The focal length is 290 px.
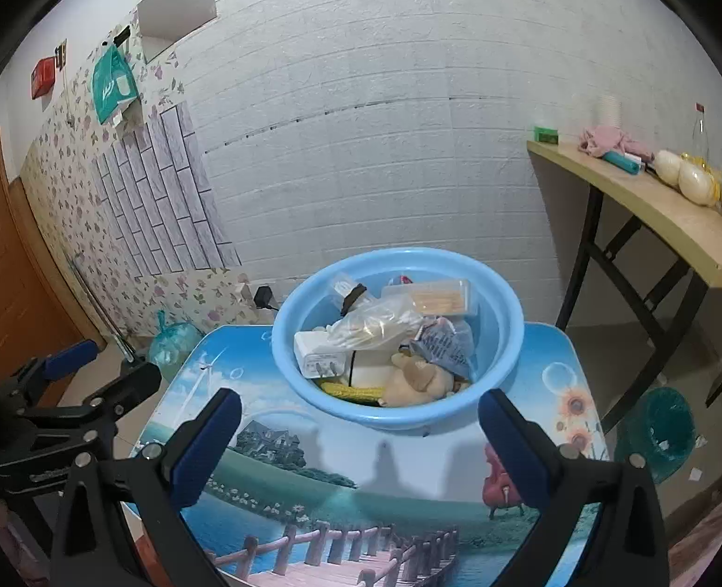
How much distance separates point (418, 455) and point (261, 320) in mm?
934

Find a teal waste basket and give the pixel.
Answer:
(662,433)

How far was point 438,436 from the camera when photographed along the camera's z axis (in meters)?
0.254

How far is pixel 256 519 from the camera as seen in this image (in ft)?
0.653

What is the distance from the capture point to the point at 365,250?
0.825 m

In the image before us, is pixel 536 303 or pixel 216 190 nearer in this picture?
pixel 216 190

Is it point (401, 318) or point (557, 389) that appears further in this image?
point (557, 389)

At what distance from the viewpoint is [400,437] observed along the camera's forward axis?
262mm

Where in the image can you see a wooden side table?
(667, 215)

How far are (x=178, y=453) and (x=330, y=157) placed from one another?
72.6 cm

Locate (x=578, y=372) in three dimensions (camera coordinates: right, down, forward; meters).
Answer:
(0.270, 0.094, 0.270)

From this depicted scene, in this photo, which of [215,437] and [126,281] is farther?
[126,281]

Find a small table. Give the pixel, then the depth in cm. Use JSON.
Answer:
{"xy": [410, 477], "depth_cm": 22.4}

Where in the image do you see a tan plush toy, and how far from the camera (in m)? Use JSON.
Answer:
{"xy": [417, 379], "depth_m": 0.209}

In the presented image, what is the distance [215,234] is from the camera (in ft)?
2.799

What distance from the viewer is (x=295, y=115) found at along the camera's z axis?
1.992 ft

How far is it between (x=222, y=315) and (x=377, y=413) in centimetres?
107.4

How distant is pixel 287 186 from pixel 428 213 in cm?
39.0

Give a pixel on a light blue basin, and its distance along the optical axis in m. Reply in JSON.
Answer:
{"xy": [499, 313], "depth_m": 0.277}

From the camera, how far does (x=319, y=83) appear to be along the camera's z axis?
552 millimetres

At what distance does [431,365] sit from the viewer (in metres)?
0.212

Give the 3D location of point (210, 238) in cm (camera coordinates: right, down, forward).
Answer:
(-50.9, -19.1, 86.6)

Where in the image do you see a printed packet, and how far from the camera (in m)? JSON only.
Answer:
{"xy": [438, 346], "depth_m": 0.213}
